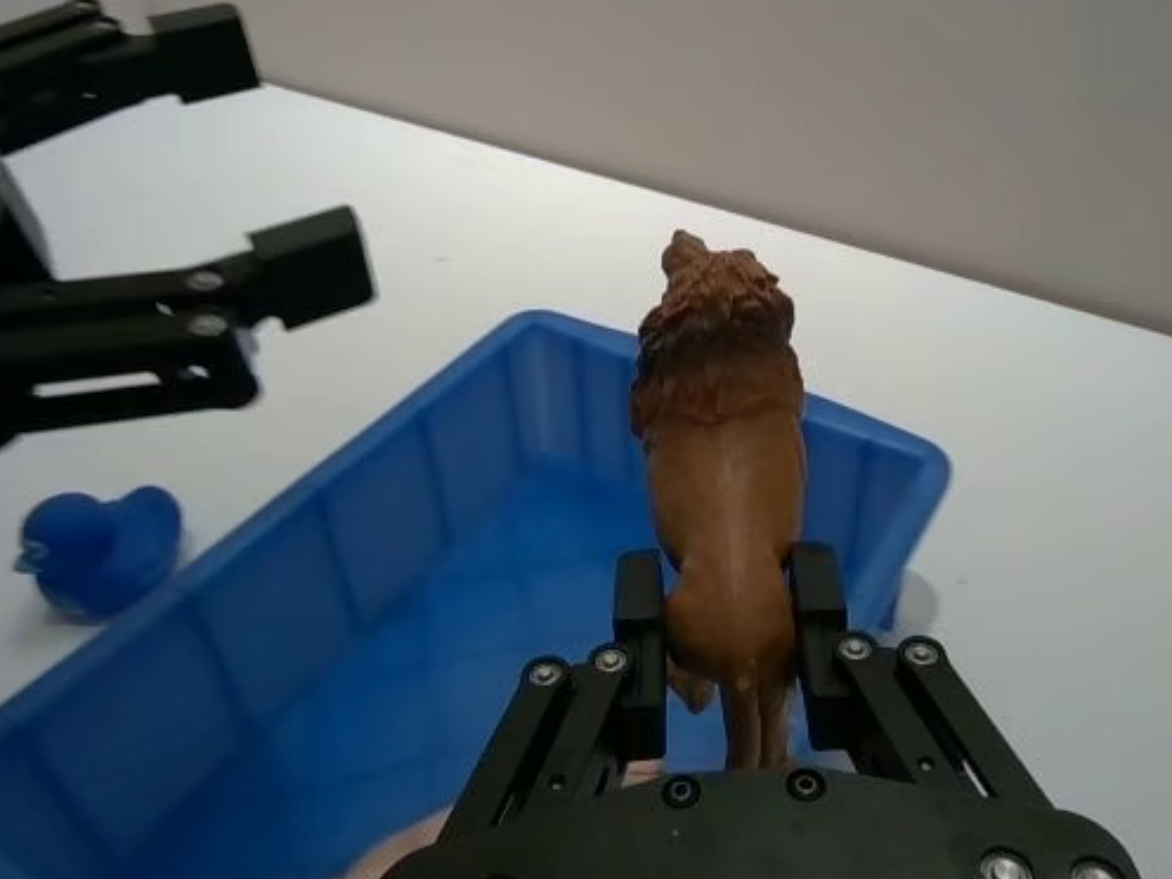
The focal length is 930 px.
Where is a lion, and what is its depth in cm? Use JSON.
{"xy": [717, 405], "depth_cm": 17.1}
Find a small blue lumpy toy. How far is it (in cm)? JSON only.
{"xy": [98, 547], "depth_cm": 31.6}
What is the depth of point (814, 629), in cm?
15.2
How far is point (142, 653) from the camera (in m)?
0.25
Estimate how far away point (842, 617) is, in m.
0.15
